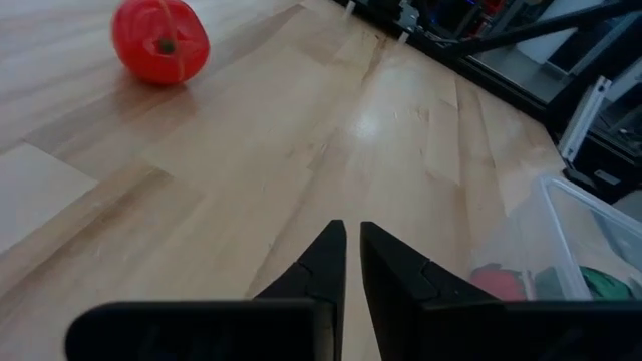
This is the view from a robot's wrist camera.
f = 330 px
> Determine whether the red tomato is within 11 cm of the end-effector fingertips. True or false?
False.
